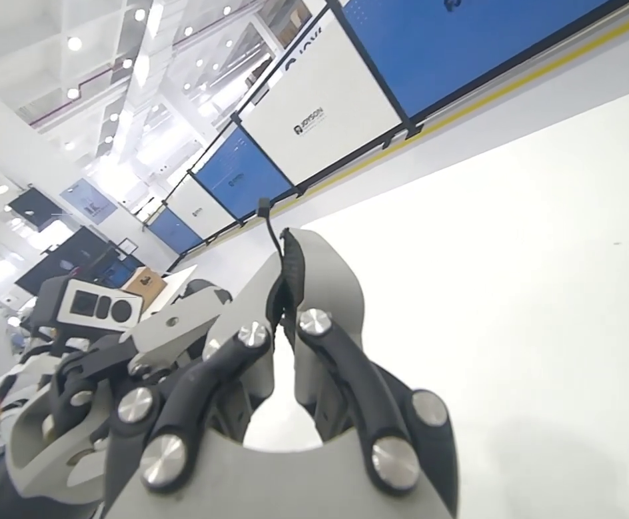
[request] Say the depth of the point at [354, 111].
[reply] 239.7 cm
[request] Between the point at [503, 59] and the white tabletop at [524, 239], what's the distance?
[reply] 216.1 cm
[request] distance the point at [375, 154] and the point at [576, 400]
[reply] 249.7 cm
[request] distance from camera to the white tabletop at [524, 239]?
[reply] 30.2 cm
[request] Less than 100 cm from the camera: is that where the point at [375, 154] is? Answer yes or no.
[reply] No
